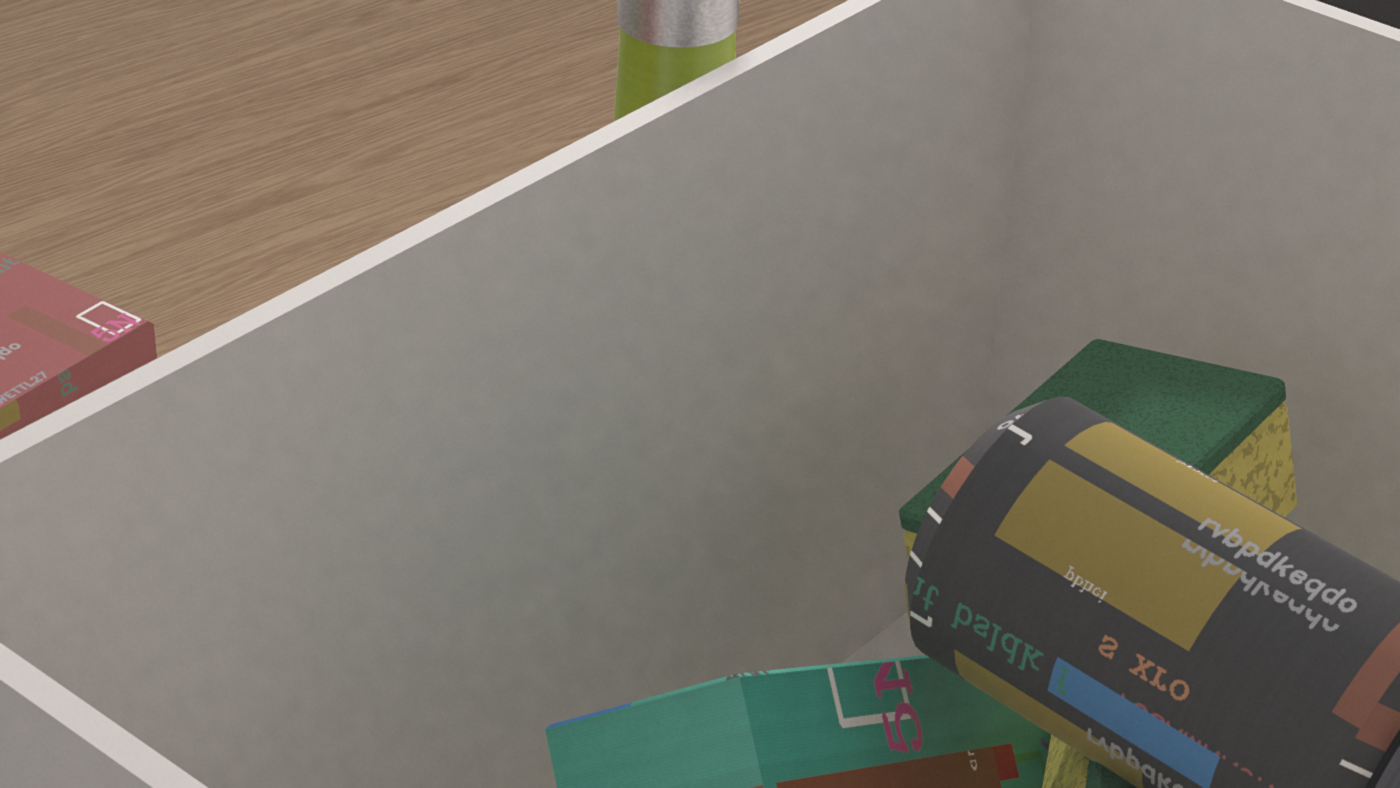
Compute the norm of the vector from the spot at pixel column 724, row 782 to the spot at pixel column 403, row 232. [m] No need to be exact.

0.14

How far back from the lens is the spot at pixel column 421, row 622 (m)? No need to be exact.

0.61

What depth would a depth sensor at the camera report for the spot at pixel column 890, row 652 (m)? No need to be exact.

0.78

How far does the camera sit from the spot at pixel column 403, row 232 (m)? No need to be exact.

0.56

Judge whether the spot at pixel column 1047, row 743 lies more than 1.4 m away from the camera.

no

Quick one: depth of the spot at pixel column 324, row 109 (m)? No need to be exact.

3.02

Order the spot at pixel column 724, row 782 and the spot at pixel column 271, row 265 by distance to the camera: which is closest?

spot at pixel column 724, row 782

